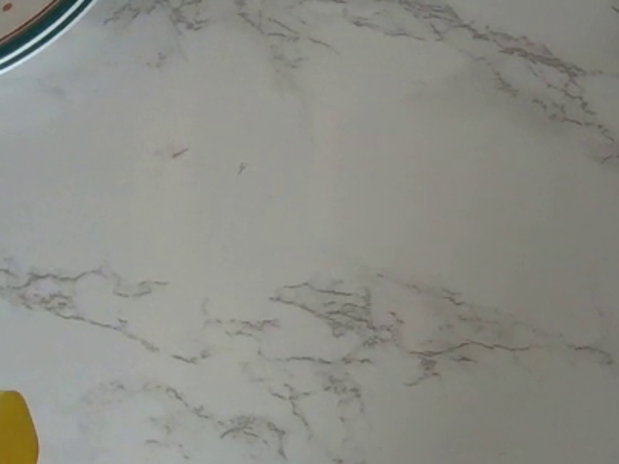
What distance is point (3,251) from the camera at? 9.1 in
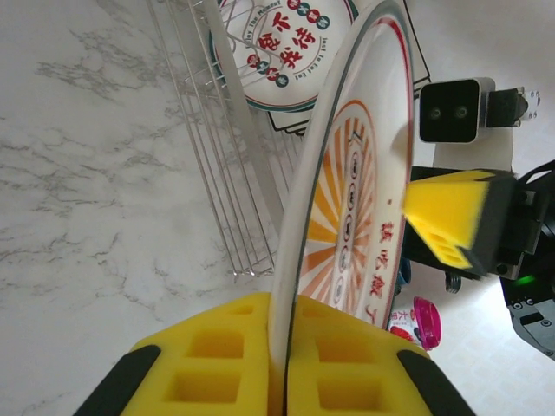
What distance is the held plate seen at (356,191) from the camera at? 6.2 in
